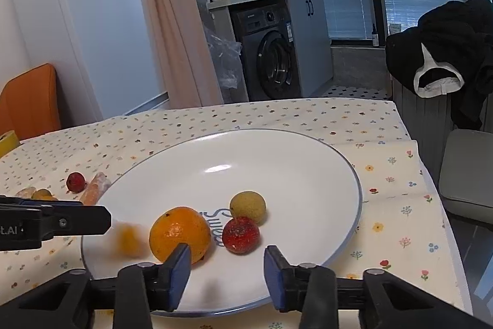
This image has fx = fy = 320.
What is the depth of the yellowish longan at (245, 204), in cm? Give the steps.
Physical span ≈ 2.8 cm
Edge pixels: (230, 200), (267, 211)
Span in pixels = √((267 - 230)² + (211 - 200)²) = 39 px
Depth = focal length · physical span / span in pixels = 320 · 2.8 / 39 = 23.0 cm
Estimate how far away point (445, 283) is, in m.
0.150
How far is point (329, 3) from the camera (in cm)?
231.9
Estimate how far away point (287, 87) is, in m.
1.962
